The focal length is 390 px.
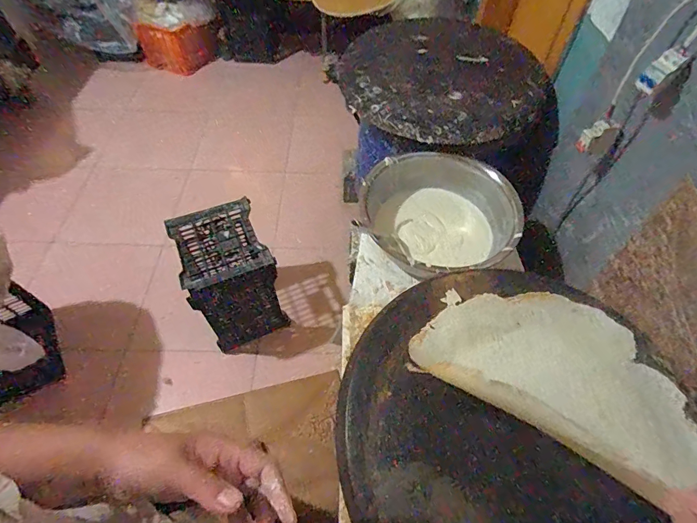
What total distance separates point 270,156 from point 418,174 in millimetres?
1287

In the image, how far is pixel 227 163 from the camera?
228.5 centimetres

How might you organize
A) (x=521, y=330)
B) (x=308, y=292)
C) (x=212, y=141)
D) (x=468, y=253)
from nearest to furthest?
(x=521, y=330), (x=468, y=253), (x=308, y=292), (x=212, y=141)

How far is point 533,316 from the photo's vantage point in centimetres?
64.1

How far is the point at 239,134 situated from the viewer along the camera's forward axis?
7.778 feet

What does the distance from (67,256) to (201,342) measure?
2.813 feet

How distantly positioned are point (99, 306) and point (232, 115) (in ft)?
4.123

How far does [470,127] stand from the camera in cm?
109.4

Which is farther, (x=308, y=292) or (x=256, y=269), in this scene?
(x=308, y=292)

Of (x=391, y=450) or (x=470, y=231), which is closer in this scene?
(x=391, y=450)

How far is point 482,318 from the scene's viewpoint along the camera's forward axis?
65.1cm

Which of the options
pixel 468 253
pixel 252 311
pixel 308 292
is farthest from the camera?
pixel 308 292

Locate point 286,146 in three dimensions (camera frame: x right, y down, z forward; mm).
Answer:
(-342, -638, 2166)

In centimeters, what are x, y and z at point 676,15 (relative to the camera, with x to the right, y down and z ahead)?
(60.4, -45.3, 70.5)

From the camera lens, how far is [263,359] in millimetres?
1520

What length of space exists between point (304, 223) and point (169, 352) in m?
0.793

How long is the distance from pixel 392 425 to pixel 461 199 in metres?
0.742

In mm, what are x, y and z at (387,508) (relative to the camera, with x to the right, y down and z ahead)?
(53, 334, 526)

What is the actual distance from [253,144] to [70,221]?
991mm

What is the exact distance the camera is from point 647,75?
71.9cm

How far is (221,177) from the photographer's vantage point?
2249 millimetres

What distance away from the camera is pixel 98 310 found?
161.3 cm

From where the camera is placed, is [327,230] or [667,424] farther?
[327,230]
